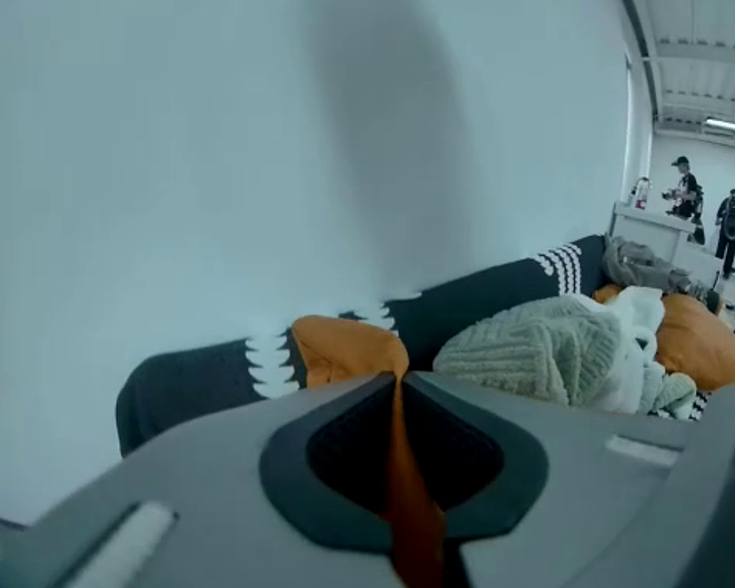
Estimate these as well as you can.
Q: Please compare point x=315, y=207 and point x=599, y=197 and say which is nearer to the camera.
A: point x=315, y=207
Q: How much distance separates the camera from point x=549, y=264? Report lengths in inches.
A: 18.5
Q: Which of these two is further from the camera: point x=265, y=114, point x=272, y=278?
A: point x=272, y=278
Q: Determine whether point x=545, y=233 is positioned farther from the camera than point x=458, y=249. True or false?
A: True.
